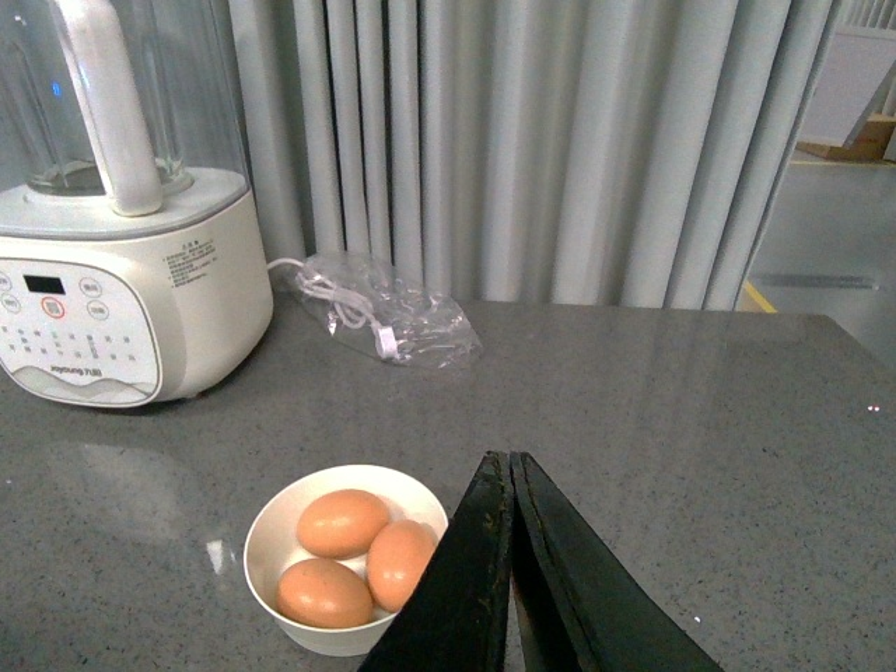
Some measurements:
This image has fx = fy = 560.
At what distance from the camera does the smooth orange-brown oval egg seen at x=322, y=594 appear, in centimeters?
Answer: 29.8 cm
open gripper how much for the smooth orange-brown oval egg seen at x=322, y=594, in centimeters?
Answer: 5.0 cm
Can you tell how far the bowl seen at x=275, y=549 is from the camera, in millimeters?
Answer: 344 mm
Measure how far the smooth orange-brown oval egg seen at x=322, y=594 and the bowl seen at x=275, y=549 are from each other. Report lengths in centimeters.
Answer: 6.1 cm
